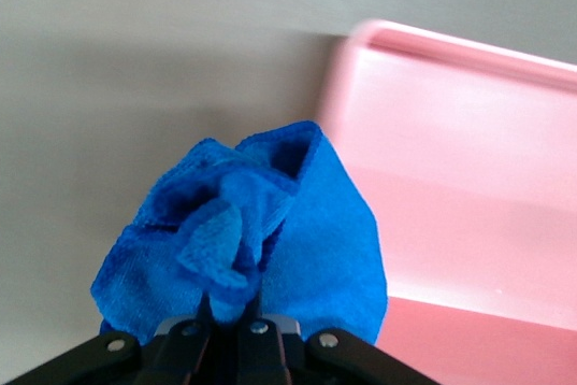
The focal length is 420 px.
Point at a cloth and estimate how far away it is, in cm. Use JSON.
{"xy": [267, 216], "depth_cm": 14.6}
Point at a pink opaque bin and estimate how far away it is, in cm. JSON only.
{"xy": [467, 142], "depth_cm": 34.4}
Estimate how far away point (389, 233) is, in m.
0.368
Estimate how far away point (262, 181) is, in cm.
14.7
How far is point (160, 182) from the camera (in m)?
0.155
